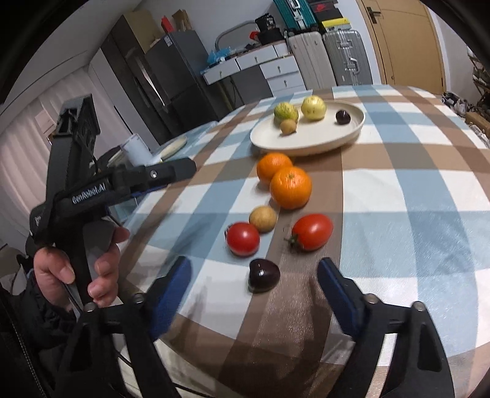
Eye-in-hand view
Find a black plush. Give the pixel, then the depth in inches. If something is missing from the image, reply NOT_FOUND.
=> NOT_FOUND
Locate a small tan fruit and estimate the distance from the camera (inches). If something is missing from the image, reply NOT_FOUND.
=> (262, 218), 7.0 in
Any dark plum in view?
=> yes
